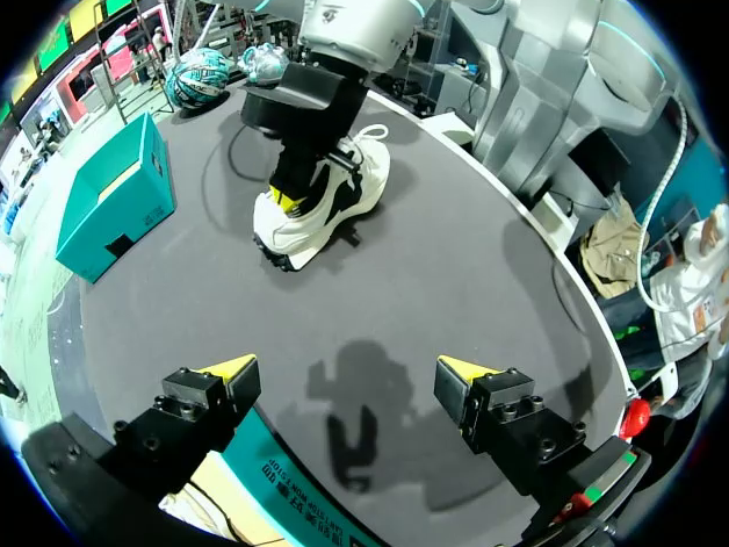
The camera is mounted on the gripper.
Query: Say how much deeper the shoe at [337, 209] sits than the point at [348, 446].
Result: Close to 7.8 cm.
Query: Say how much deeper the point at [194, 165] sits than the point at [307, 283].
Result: Close to 9.0 cm.
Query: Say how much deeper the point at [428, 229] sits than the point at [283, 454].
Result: Close to 17.1 cm.
